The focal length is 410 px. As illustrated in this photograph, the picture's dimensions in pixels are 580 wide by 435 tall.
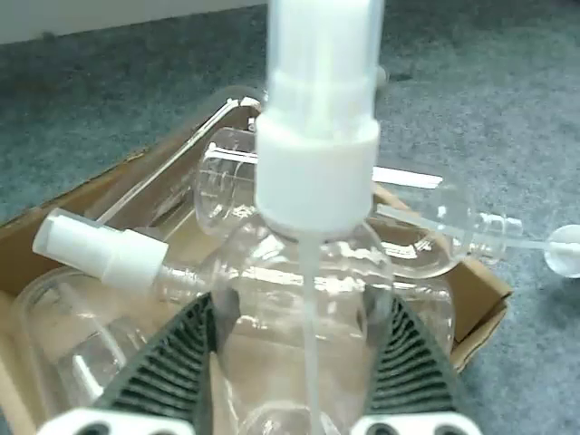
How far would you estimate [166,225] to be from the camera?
209 mm

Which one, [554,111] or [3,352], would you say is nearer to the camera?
[3,352]

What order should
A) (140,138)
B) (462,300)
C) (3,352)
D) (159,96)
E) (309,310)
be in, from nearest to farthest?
(309,310)
(3,352)
(462,300)
(140,138)
(159,96)

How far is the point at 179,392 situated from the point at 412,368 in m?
0.050

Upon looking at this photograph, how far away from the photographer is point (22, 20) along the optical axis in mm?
309

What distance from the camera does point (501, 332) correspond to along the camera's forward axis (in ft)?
0.599

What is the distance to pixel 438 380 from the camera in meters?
0.085

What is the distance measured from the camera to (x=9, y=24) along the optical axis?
1.010ft

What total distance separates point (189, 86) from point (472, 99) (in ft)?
0.644

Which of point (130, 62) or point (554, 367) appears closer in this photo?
point (554, 367)

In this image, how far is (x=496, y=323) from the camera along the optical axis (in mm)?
159

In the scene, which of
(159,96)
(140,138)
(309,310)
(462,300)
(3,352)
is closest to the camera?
(309,310)

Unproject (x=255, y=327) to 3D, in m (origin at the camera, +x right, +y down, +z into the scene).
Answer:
(-0.011, 0.026, 0.098)

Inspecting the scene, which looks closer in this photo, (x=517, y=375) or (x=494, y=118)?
(x=517, y=375)

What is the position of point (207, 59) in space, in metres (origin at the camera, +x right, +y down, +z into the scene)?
(-0.069, -0.118, 0.306)

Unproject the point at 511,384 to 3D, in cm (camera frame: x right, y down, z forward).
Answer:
(8.7, 6.9, 16.9)

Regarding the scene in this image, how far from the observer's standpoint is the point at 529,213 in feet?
0.733

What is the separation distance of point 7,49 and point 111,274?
274mm

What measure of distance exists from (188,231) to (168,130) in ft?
0.275

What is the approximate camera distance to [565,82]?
0.968ft

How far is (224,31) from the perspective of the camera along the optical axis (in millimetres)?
330

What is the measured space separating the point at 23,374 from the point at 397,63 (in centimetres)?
29.1

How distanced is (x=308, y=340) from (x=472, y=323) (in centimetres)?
10.2
